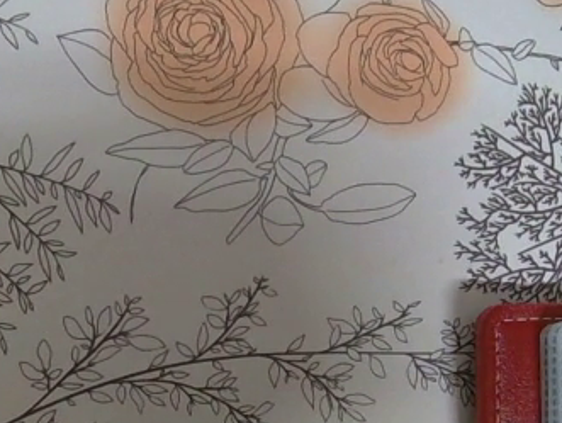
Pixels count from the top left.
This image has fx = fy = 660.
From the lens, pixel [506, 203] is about 15 cm away.
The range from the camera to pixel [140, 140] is 13 cm.
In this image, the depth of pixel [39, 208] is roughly 13 cm.
